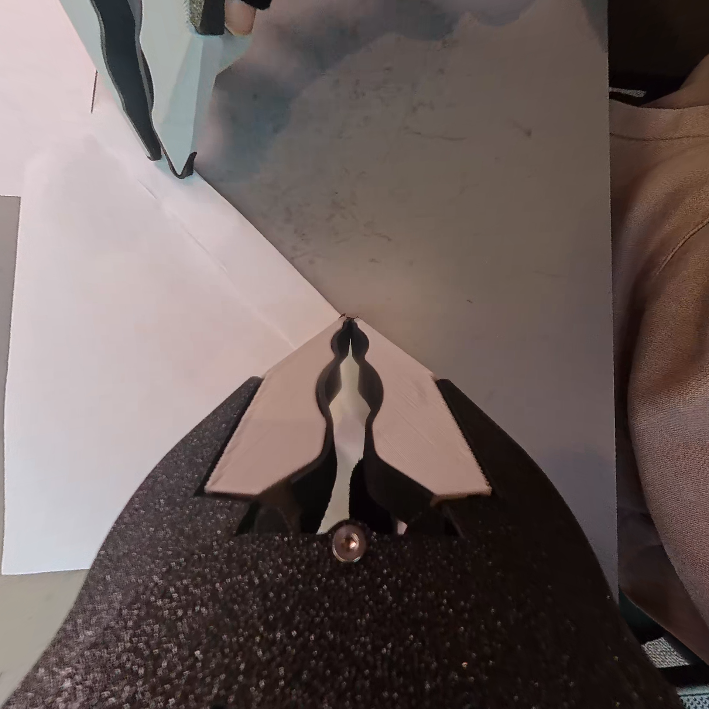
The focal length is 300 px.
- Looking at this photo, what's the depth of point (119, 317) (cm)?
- About 14.9 centimetres.
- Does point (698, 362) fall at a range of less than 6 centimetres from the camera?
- No.
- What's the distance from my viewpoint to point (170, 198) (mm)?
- The depth is 156 millimetres.
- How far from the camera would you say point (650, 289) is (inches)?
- Point (650, 289) sits about 6.6 inches away.
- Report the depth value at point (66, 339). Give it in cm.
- Its depth is about 14.6 centimetres.
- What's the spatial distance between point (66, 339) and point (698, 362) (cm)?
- About 30.6 centimetres.
